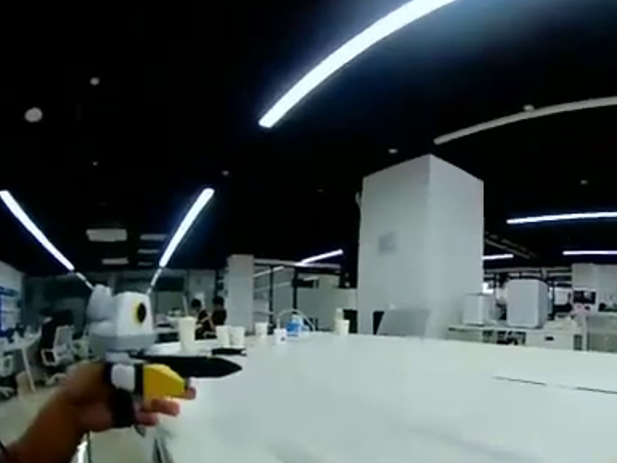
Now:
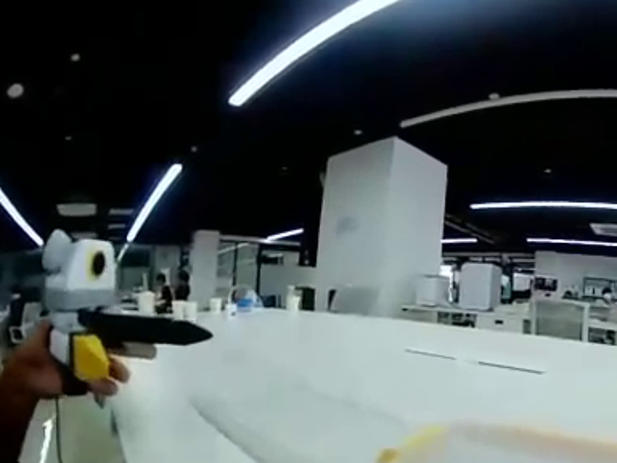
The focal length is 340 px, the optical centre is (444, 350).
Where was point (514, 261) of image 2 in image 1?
[552, 275]
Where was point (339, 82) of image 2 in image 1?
[371, 101]
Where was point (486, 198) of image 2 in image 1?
[522, 212]
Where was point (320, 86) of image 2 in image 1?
[351, 105]
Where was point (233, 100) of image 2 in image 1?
[264, 121]
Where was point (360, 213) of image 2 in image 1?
[400, 232]
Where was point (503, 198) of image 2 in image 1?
[540, 212]
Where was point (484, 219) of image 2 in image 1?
[521, 234]
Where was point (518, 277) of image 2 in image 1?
[558, 291]
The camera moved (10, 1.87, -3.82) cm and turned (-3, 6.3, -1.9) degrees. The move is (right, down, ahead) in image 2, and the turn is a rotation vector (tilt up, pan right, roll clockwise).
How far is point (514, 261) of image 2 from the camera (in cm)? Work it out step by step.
In image 1: (552, 275)
Lens distortion: too large to triangulate
Depth by eye ≈ 532.4 cm
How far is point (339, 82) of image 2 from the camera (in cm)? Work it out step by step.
In image 1: (371, 101)
Lens distortion: too large to triangulate
Depth by eye ≈ 211.2 cm
